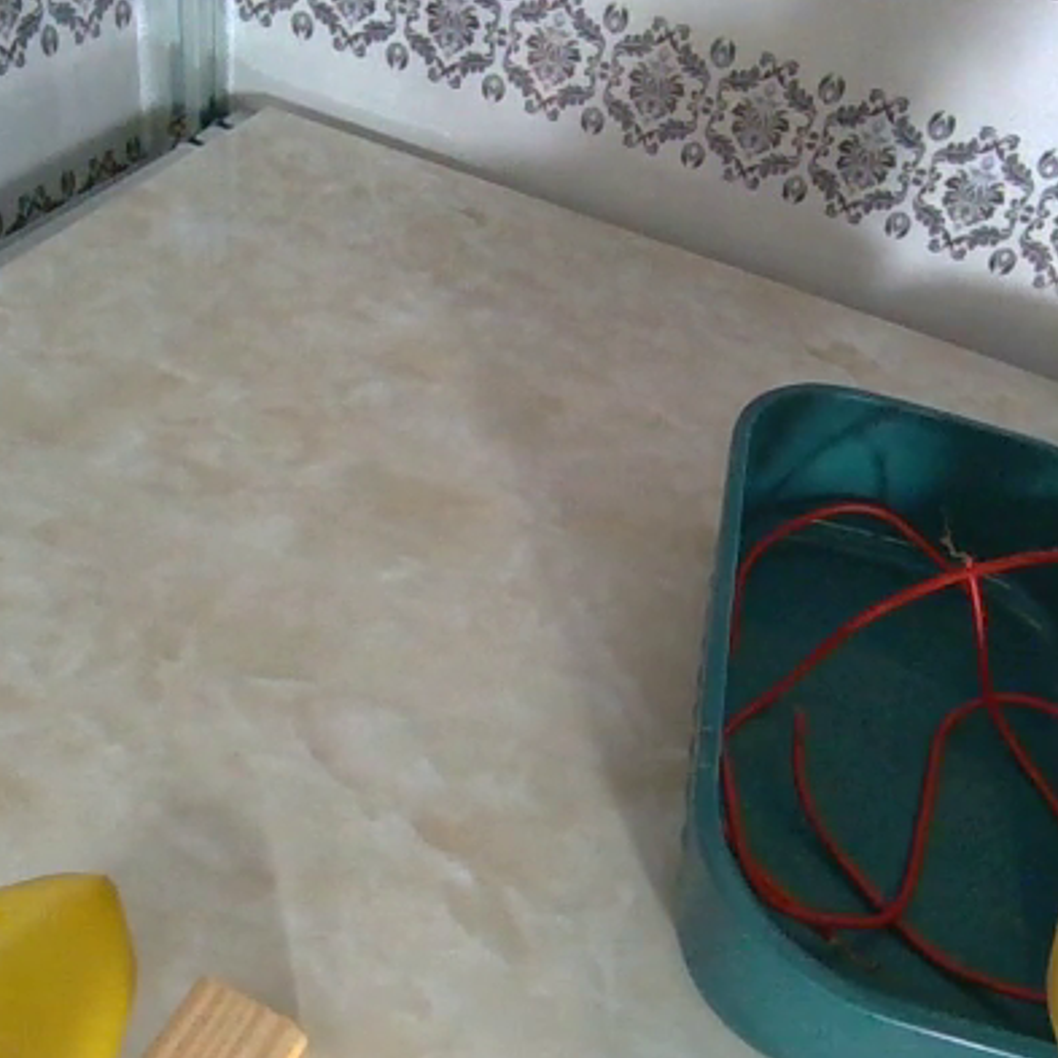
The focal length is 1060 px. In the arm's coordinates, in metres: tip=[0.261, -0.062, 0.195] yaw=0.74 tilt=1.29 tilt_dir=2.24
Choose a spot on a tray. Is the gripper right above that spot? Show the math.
Tray: pixel (817, 986)
Spot straight below the gripper: below the image
Error right in the image ≈ 0.080 m
Error up in the image ≈ 0.057 m
Image right, in the arm's axes = (cos(yaw), sin(yaw)) = (cos(0.74), sin(0.74)) = (0.738, 0.674)
Image up, in the arm's axes = (-sin(yaw), cos(yaw)) = (-0.674, 0.738)
Move = error right × image right + error up × image up = 0.080 × (0.738, 0.674) + 0.057 × (-0.674, 0.738) = (0.021, 0.096) m
New position = tip + move = (0.261, -0.062) + (0.021, 0.096) = (0.282, 0.034) m
Length of the move = √(0.021² + 0.096²) = 0.098 m
Lined up (within 0.02 m)? 0.098 ≥ 0.02, so no
